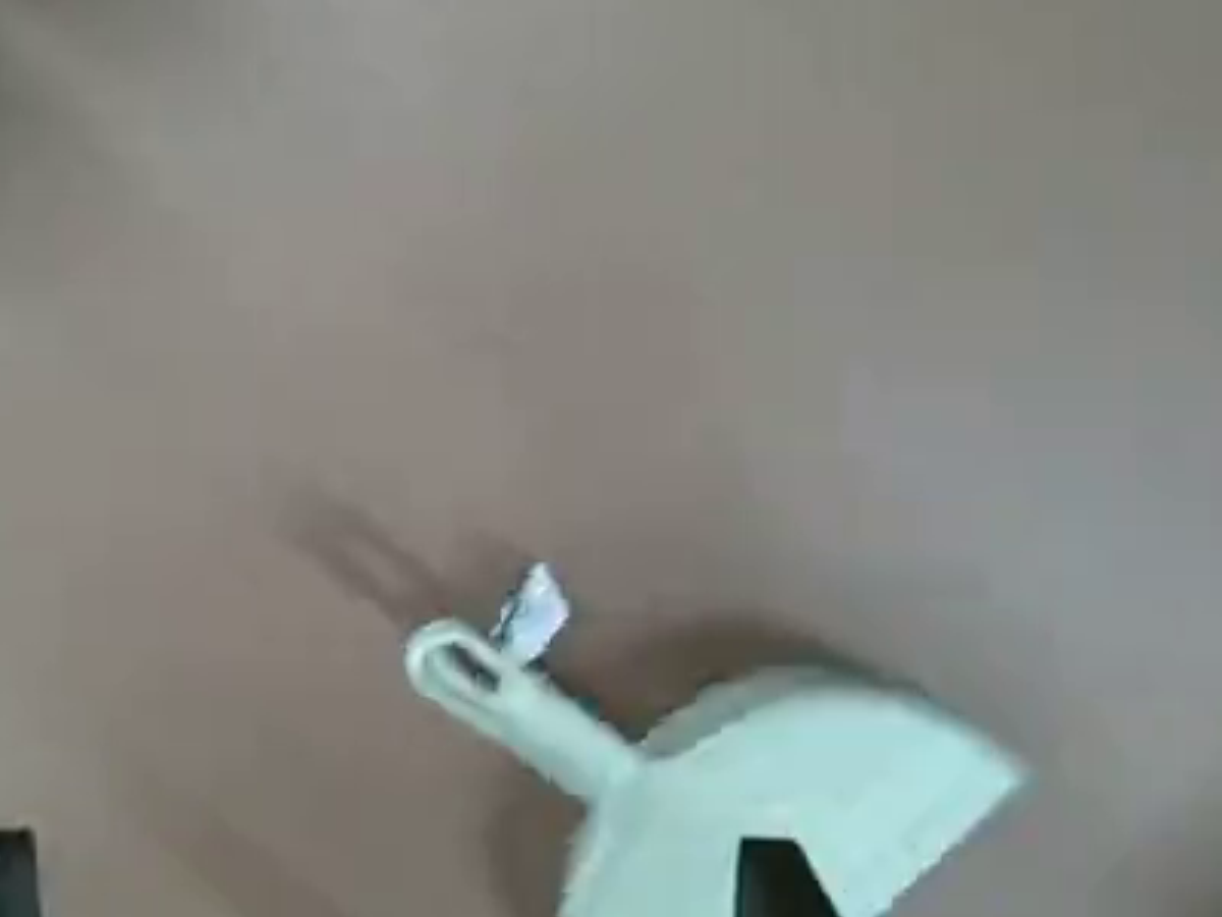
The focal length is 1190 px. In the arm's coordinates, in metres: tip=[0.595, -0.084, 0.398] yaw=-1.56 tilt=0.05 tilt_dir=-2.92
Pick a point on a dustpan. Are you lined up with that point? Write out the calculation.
Dustpan: pixel (823, 759)
Going straight down, the gripper lands at: (444, 425)
Offset right in the image ≈ 0.177 m
Offset up in the image ≈ -0.155 m
Image right, in the arm's axes = (cos(yaw), sin(yaw)) = (cos(-1.56), sin(-1.56)) = (0.011, -1.000)
Image up, in the arm's axes = (-sin(yaw), cos(yaw)) = (1.000, 0.011)
Move = offset right · image right + offset up · image up = 0.177 · (0.011, -1.000) + (-0.155) · (1.000, 0.011) = (-0.153, -0.179) m
New position = tip + move = (0.595, -0.084) + (-0.153, -0.179) = (0.442, -0.263) m
Length of the move = √((-0.153)² + (-0.179)²) = 0.235 m
Lined up (within 0.02 m)? 0.235 ≥ 0.02, so no
